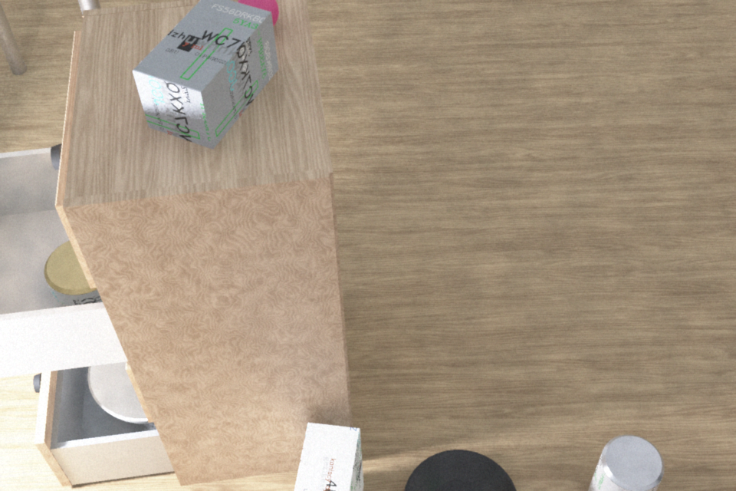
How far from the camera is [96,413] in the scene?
1269 millimetres

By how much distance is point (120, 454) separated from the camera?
3.811ft

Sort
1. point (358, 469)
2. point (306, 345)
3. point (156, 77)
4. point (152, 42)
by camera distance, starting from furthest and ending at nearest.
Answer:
point (358, 469), point (306, 345), point (152, 42), point (156, 77)

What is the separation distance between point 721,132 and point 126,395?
1086 millimetres

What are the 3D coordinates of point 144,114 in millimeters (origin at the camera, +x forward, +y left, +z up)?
(858, 209, 122)

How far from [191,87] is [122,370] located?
0.635 metres

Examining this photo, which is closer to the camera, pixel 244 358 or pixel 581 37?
pixel 244 358

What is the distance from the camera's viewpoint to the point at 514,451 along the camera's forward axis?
123.1 cm

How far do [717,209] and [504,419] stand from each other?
1.753 feet

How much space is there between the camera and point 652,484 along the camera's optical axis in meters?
1.082

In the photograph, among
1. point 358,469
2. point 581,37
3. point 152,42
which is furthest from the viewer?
point 581,37

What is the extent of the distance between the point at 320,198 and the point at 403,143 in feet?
2.647

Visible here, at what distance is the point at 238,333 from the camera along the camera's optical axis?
963mm

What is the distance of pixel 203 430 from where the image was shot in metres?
1.109

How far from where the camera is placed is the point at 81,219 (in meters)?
0.800

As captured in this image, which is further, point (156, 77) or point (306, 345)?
point (306, 345)

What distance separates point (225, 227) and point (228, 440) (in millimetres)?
400

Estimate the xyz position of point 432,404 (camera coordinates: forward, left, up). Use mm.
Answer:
(1279, -89, -221)

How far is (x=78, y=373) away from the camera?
50.08 inches

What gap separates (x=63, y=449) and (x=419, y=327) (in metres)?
0.524

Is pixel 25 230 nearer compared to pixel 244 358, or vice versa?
pixel 244 358

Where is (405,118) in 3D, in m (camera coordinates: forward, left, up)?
(1.648, -0.068, 0.227)

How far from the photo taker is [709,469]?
1208 mm
